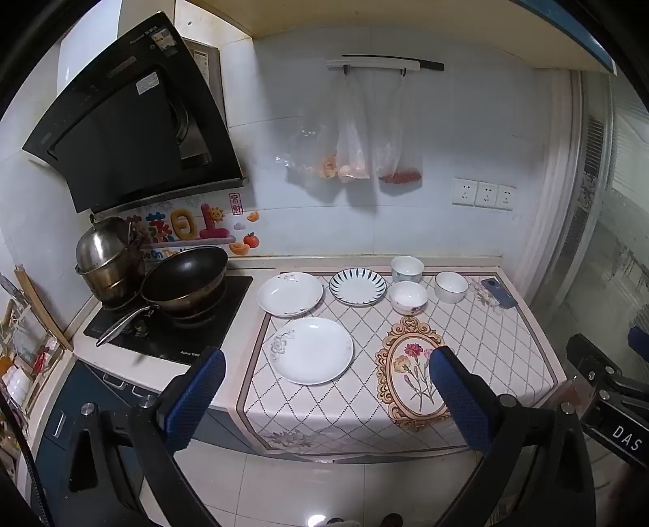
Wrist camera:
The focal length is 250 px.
How far is the spot at pixel (299, 228) away from the spot at pixel (301, 241)? Use inches. Answer in a sentence. Answer: My estimate is 2.0 in.
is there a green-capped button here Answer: no
Where in the image can you see a blue-striped plate? It may not be in the frame, in which case answer none. Answer: (357, 286)
From the camera, how far is the spot at pixel (433, 388)? Use inches. Tell me briefly. Answer: Close to 19.5 in.
